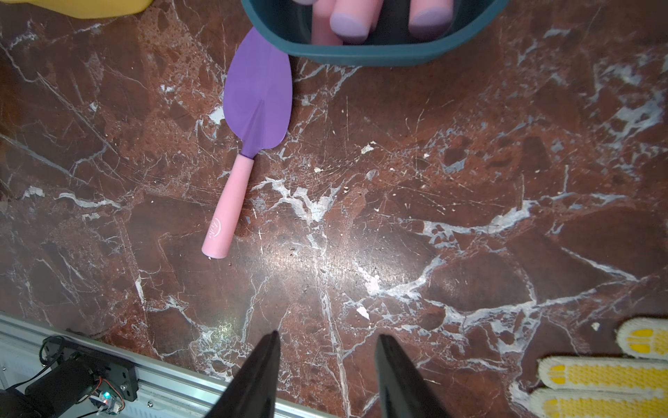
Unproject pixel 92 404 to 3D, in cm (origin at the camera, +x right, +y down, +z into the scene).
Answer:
(-39.9, 30.9, 40.0)

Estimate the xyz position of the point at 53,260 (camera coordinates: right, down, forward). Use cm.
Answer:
(-43.6, 7.6, 37.3)

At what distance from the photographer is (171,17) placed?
9.12 inches

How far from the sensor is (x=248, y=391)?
0.212 feet

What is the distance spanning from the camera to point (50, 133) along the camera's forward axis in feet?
1.016

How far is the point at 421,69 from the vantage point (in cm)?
19.0

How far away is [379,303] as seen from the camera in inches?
9.77

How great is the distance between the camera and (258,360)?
77mm

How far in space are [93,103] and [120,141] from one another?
5.2 cm

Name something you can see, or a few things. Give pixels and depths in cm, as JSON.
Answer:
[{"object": "loose shovel", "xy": [258, 101], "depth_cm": 22.4}, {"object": "blue box", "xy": [379, 51], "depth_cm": 13.6}]

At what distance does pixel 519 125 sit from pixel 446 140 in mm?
53

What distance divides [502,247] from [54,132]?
1.764ft

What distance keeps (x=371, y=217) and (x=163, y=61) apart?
263 millimetres

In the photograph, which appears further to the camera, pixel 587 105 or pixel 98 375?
pixel 98 375

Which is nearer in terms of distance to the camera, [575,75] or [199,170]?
[575,75]

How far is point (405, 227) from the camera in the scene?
0.223m

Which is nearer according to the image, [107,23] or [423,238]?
[423,238]

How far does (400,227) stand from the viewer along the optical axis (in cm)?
22.4
